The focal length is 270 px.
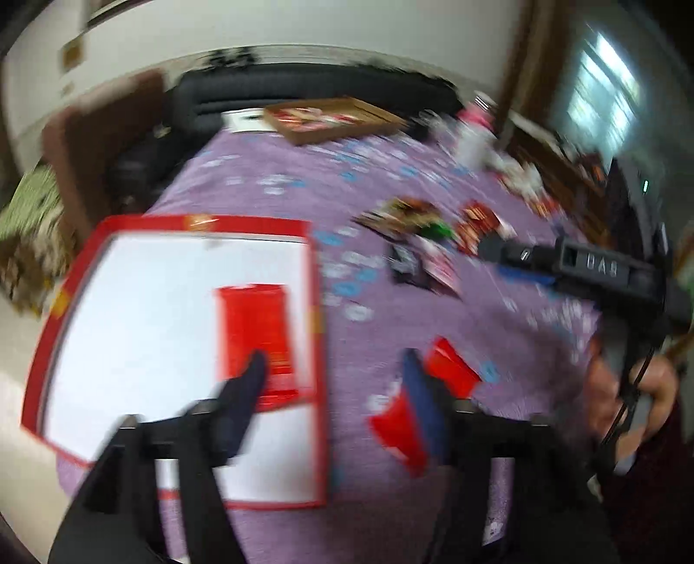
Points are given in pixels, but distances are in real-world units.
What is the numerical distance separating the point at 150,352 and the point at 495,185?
674mm

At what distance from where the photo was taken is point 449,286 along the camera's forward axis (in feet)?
0.852

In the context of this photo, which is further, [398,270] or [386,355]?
[398,270]

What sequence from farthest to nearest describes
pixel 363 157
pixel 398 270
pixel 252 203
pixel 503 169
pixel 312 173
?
pixel 503 169, pixel 363 157, pixel 312 173, pixel 252 203, pixel 398 270

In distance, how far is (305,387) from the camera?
18.6 cm

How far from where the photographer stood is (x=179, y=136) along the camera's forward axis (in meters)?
1.134

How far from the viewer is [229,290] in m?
0.221

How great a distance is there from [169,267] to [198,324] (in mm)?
81

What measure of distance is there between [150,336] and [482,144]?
0.670 m

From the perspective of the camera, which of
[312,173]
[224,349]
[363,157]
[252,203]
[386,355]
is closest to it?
[224,349]

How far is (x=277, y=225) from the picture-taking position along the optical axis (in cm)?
27.2

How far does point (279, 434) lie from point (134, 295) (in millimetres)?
187

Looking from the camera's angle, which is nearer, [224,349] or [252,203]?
[224,349]

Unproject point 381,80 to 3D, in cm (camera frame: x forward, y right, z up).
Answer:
(120.7, 27.9, 118.3)

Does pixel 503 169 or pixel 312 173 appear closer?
pixel 312 173

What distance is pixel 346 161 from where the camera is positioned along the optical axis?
44.8 cm

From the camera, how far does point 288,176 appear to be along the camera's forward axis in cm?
38.6

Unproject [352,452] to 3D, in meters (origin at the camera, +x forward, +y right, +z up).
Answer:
(0.161, 0.013, -0.118)

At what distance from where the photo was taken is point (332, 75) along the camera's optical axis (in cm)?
117.2

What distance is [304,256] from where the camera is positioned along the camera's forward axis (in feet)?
0.898

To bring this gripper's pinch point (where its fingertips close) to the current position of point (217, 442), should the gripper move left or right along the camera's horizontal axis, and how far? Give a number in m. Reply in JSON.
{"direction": "left", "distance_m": 0.033}

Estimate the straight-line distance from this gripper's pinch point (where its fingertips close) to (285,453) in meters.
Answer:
0.089

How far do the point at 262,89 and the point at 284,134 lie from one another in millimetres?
1073

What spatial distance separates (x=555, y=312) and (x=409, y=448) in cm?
29.2

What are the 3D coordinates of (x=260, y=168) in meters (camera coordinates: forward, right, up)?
(0.392, -0.118, 0.187)

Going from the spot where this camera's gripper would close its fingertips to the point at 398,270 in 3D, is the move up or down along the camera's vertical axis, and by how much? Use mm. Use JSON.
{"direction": "up", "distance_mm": 49}

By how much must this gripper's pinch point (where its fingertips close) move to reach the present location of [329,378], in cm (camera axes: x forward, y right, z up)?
(6.8, -0.3, -3.8)
